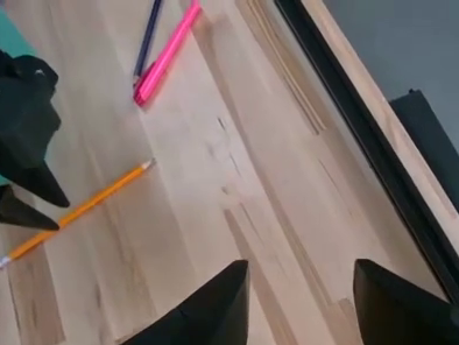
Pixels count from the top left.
(1) In the image from the wrist camera, what shift lines the gripper up on the pink pen?
1. right 142 millimeters, up 38 millimeters 2. right 142 millimeters, down 38 millimeters 3. left 142 millimeters, up 38 millimeters 4. left 142 millimeters, down 38 millimeters
Solution: 3
(2) how far ahead of the gripper tips is the pink pen along its axis
1. 330 millimeters 2. 226 millimeters
Solution: 1
